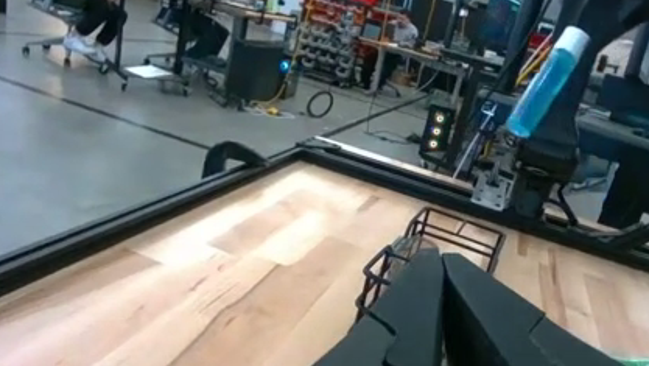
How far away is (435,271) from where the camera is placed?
93 mm

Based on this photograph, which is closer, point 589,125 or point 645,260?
point 645,260

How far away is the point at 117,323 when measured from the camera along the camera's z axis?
398 mm

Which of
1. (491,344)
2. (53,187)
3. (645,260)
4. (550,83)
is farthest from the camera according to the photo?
(53,187)

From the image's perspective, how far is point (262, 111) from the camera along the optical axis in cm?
388.3

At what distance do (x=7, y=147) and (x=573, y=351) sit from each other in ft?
9.457

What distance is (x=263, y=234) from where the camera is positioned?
0.560m

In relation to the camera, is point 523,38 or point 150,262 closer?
point 150,262

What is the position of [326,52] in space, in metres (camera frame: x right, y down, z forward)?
(0.028, -1.138, 4.434)

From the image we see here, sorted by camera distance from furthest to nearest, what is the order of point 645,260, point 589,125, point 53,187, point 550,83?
point 53,187
point 589,125
point 645,260
point 550,83

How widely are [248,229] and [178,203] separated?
78mm

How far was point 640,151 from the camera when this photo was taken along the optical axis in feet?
3.055

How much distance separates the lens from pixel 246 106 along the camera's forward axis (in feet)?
12.757

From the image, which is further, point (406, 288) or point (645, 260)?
point (645, 260)

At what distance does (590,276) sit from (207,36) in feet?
12.106

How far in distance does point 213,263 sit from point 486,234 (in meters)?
0.377

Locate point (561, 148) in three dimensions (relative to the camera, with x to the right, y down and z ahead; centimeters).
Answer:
(32.9, -4.8, 66.2)

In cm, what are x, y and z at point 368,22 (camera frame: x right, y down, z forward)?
(38.4, -137.7, 432.0)

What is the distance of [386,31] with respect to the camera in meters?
4.253

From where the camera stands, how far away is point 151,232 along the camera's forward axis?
0.521m

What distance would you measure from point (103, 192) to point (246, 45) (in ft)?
5.657

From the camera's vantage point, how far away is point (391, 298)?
0.264 feet

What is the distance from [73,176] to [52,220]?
1.326 feet
